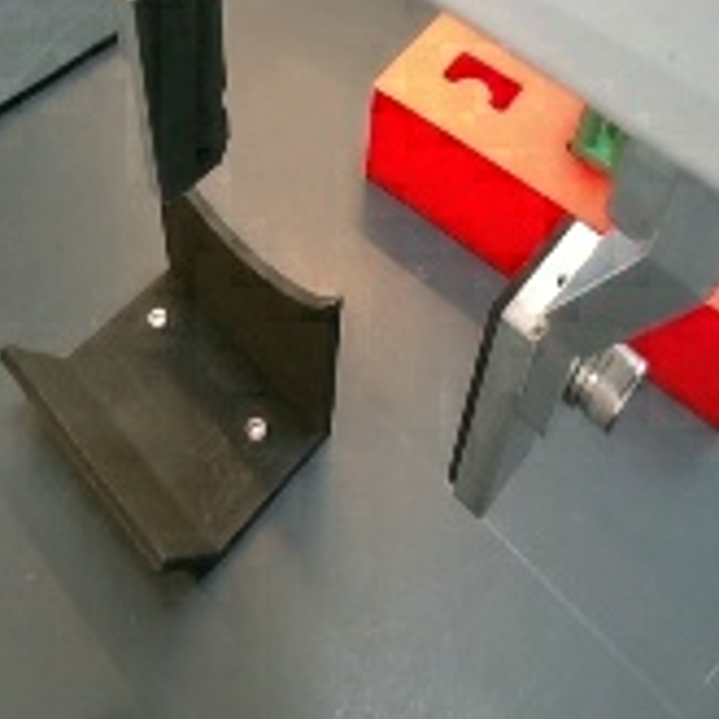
1. What's the z-distance of pixel column 28, row 573 from the camera? I need it in mm. Just the number.
293
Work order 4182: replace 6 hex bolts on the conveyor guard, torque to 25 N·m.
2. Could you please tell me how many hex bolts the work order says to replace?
6 hex bolts
3. Now determine: pixel column 2, row 137 or the fixture at column 180, row 411, which is farther from the camera?
pixel column 2, row 137
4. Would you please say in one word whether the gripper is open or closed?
Open
5. Can you tell how far pixel column 267, row 259 is from the camera? I need it in mm. Just the number.
400
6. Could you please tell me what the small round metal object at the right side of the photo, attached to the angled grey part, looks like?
It looks like a silvery metal knob or screw head.
7. I'd like to know the distance between pixel column 267, row 259 and pixel column 28, row 573. I need it in mm. Just the number.
186
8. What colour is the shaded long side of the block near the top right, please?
Bright red
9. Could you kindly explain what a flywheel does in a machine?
A flywheel stores rotational energy and helps keep a machine's speed steady.
